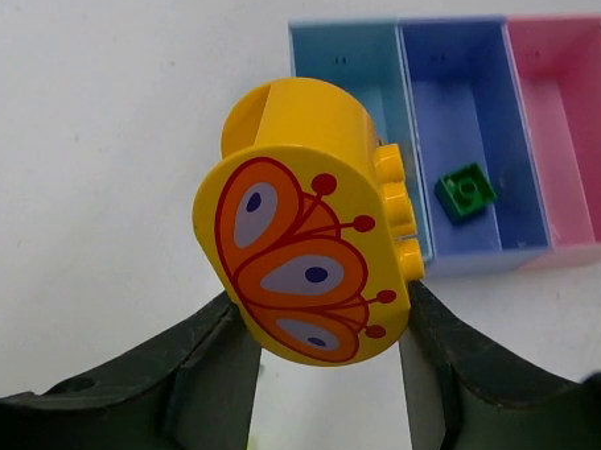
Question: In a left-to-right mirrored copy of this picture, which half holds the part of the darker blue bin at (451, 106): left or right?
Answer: left

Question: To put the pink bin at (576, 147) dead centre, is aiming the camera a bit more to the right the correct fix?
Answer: yes

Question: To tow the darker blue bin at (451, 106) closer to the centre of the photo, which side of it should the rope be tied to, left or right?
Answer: left

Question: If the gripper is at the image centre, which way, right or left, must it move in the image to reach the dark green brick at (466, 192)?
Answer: right

